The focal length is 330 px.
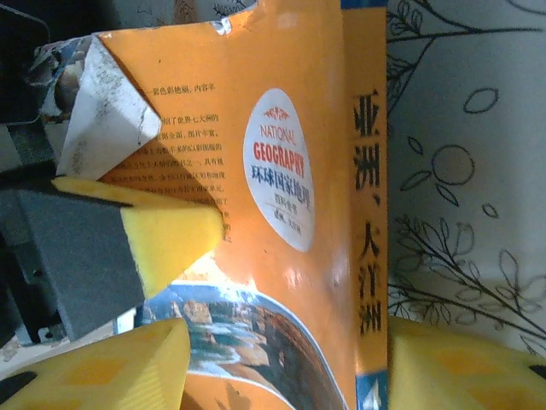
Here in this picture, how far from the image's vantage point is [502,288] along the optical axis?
68 mm

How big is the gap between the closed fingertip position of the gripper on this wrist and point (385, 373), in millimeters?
30

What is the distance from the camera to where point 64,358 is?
0.069 m

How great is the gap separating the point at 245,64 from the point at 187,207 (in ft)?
0.177

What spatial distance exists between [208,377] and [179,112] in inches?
5.00

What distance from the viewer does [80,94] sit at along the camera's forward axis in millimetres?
128

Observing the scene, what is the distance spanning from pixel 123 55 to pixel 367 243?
0.364 feet

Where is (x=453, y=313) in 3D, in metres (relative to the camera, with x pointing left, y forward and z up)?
(-0.043, 0.080, -0.026)

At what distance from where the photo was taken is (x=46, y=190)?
0.109m

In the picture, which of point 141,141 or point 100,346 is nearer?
point 100,346

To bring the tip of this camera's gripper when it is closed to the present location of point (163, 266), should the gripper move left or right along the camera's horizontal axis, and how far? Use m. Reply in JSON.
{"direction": "left", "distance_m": 0.041}

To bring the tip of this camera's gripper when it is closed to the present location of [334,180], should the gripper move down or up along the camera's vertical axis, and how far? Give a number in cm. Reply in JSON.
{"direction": "up", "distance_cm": 4.0}

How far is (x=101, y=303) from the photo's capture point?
11.6 centimetres

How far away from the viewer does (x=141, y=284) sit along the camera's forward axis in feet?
0.380

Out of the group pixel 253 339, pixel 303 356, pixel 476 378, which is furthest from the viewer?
pixel 253 339

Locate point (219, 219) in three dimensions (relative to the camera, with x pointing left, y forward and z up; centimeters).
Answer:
(2.2, 13.1, -0.6)

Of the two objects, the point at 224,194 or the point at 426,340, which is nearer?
the point at 426,340

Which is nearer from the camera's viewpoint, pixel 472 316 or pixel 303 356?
pixel 472 316

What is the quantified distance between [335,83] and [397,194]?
36mm

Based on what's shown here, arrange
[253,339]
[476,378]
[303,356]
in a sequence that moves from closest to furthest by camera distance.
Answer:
[476,378] → [303,356] → [253,339]

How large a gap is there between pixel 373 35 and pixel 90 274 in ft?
0.364

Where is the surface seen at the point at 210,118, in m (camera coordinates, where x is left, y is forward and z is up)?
(0.023, 0.118, 0.031)

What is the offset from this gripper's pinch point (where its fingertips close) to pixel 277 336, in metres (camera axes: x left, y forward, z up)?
(0.000, 0.042, -0.018)

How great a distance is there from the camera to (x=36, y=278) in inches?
4.70

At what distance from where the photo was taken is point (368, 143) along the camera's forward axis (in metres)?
0.059

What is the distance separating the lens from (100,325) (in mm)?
118

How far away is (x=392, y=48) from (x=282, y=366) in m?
0.123
